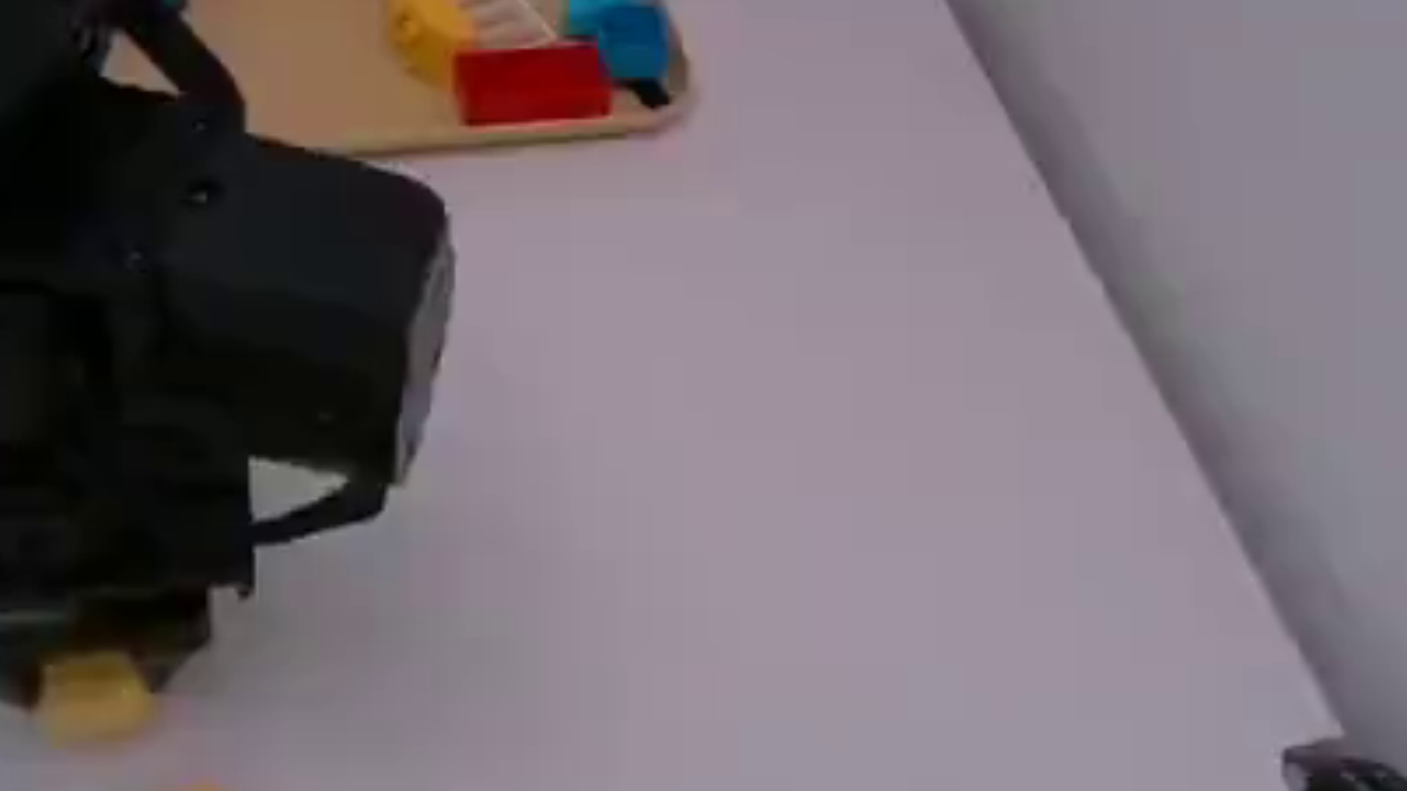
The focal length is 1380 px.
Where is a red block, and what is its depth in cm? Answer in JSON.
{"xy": [505, 85], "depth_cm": 60.4}
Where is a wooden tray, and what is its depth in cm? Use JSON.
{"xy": [288, 12], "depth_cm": 64.0}
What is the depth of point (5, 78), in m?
0.230
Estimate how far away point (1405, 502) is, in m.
0.484
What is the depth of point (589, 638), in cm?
47.3
